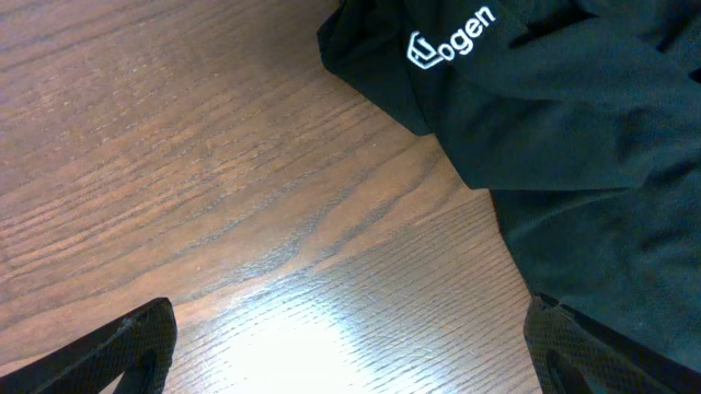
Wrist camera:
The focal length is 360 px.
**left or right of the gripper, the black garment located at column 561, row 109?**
right

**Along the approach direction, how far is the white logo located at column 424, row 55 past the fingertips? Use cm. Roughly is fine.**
14

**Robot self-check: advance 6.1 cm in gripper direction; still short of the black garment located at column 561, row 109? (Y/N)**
Y

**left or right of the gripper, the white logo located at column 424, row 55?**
right

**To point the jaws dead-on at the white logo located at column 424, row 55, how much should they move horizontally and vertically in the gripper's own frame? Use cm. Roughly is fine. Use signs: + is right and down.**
[4, -6]

